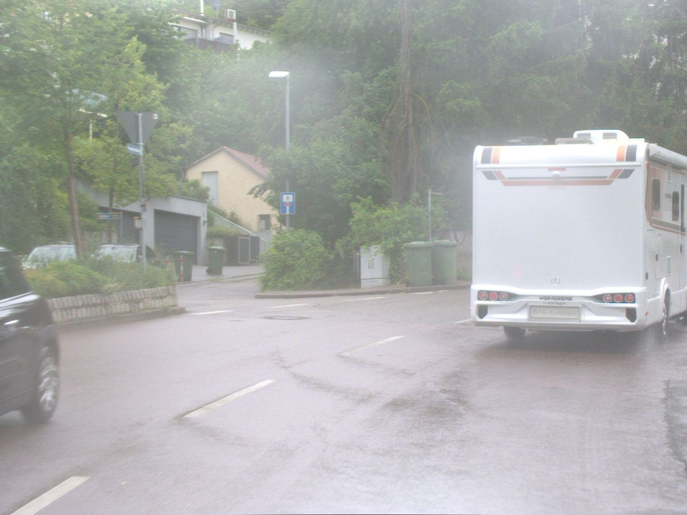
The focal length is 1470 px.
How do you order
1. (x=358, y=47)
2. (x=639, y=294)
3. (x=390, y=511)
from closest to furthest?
(x=390, y=511) < (x=639, y=294) < (x=358, y=47)

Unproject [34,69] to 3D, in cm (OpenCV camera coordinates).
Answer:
(-420, -253, 2000)

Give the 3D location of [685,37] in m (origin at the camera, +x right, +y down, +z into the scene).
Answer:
(11.20, -7.15, 48.04)

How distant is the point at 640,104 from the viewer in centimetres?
4147

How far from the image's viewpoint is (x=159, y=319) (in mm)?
23355

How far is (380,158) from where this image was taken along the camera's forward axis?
135ft

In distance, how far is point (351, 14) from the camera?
61.6 meters

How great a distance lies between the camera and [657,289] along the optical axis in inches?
684

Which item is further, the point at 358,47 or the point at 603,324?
the point at 358,47

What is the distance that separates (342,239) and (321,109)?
1848cm

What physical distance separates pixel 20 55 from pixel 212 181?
189ft

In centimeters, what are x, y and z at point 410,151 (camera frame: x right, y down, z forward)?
(173, -274, 3814)

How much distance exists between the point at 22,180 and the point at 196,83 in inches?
1385

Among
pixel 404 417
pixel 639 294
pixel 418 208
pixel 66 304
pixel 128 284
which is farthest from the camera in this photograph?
pixel 418 208

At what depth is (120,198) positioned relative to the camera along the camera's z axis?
56505mm

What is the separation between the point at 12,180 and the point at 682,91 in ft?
70.4

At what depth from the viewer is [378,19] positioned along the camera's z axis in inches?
2268

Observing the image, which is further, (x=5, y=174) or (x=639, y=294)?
(x=5, y=174)

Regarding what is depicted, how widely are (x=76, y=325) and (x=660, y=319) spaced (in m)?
8.27

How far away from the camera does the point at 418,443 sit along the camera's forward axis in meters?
10.9

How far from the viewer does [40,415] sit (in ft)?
36.9

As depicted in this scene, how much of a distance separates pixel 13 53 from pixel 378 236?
1807cm

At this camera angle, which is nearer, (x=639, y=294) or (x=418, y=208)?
(x=639, y=294)
